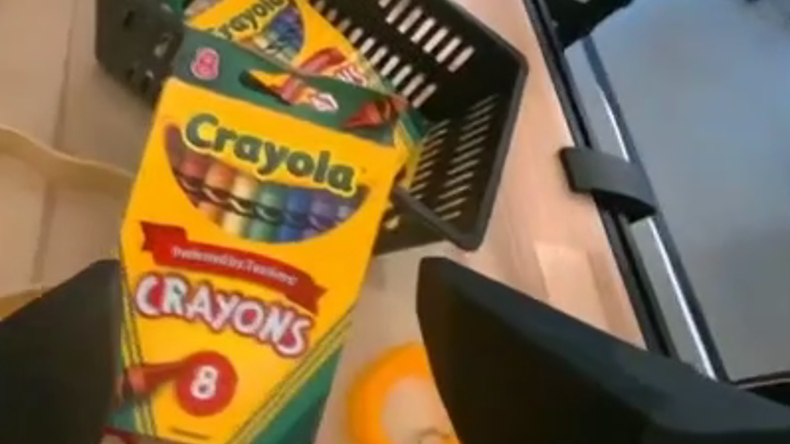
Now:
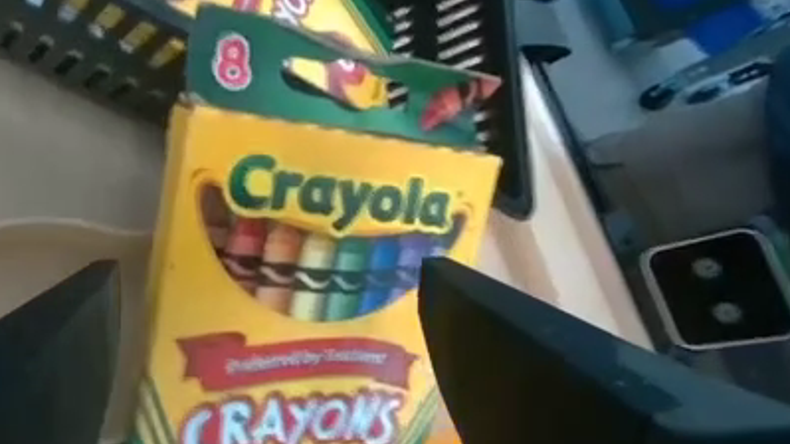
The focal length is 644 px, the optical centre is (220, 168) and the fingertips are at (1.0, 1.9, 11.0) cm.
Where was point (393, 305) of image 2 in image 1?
[305, 242]
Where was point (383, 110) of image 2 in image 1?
[309, 106]
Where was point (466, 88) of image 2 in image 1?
[382, 105]
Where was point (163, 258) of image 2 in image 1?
[139, 167]
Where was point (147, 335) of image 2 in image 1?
[123, 214]
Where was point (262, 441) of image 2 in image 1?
[193, 315]
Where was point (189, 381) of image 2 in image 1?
[145, 252]
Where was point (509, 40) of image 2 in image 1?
[503, 137]
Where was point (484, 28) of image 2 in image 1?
[489, 130]
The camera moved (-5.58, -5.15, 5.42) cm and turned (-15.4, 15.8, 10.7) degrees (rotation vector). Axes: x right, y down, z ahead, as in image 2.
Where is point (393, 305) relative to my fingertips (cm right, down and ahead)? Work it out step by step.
Same point in image 1: (305, 242)
Lens distortion: small
Corrected for the turn = (305, 242) rotated by (15.4, -15.8, -10.7) degrees = (122, 67)
Parallax in x = 122 - 393 = -271 px
Pixels from centre = 122 - 220 = -98 px
Depth = (focal length * move right - pixels from centre * move ahead) / parallax = (644 * (-5.58) - (-98) * 5.42) / (-271) = (-3593.52 - (-531.16)) / (-271) = -3062.36 / (-271) = 11.3 cm
Right of the camera = (x - centre x) * depth / focal length = (393 - 220) * 11.3 / 644 = 3.0 cm
Down from the camera = (y - centre y) * depth / focal length = (305 - 168) * 11.3 / 644 = 2.4 cm
From the fingertips = (right, down, depth) - fingertips = (3.0, 2.4, 11.3) - (1.0, 1.9, 11.0) = (2.0, 0.5, 0.3) cm
Between the fingers? maybe
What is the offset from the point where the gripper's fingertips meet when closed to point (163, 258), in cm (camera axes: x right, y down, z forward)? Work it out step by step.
Same point in image 1: (139, 167)
Lens distortion: small
Corrected for the turn = (139, 167) rotated by (15.4, -15.8, -10.7) degrees = (-76, 17)
Parallax in y = 17 - 258 = -241 px
Pixels from centre = 17 - 168 = -151 px
Depth = (focal length * move down - pixels from centre * move ahead) / parallax = (644 * (-5.15) - (-151) * 5.42) / (-241) = (-3316.6 - (-818.42)) / (-241) = -2498.18 / (-241) = 10.4 cm
Right of the camera = (x - centre x) * depth / focal length = (163 - 220) * 10.4 / 644 = -0.9 cm
Down from the camera = (y - centre y) * depth / focal length = (258 - 168) * 10.4 / 644 = 1.5 cm
From the fingertips = (right, down, depth) - fingertips = (-0.9, 1.5, 10.4) - (1.0, 1.9, 11.0) = (-1.9, -0.4, -0.6) cm
Between the fingers? yes
